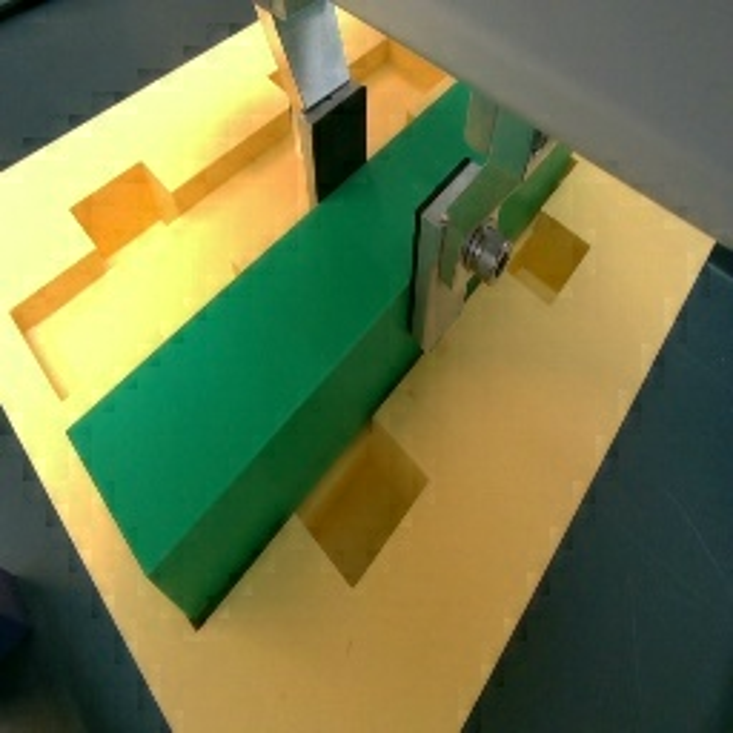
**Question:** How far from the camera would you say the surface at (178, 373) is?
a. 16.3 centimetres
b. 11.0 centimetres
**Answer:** b.

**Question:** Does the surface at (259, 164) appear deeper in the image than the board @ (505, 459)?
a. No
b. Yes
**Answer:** b.

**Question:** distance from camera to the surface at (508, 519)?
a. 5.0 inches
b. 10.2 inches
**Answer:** a.

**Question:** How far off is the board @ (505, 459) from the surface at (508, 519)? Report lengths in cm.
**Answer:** 1.4 centimetres

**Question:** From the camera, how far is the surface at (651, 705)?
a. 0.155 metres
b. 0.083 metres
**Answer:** a.

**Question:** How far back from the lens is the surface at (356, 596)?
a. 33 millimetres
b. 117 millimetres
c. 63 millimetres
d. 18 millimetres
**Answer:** b.

